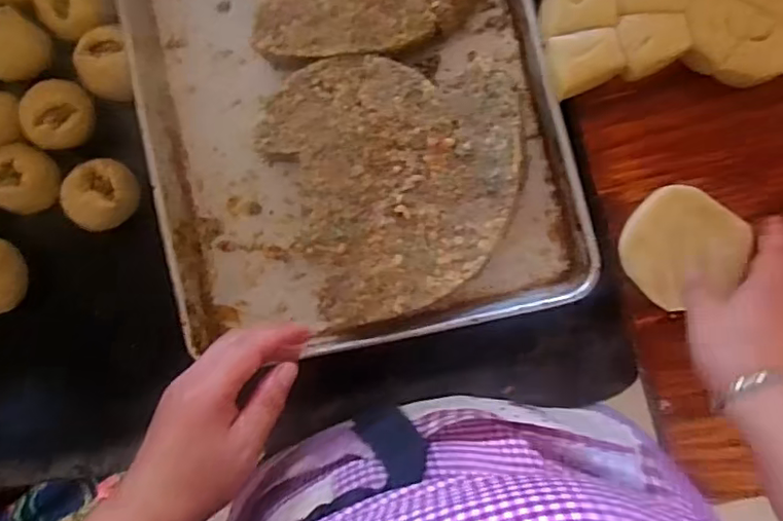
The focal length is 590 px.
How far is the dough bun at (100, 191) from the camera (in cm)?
62.3
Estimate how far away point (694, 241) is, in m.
0.509
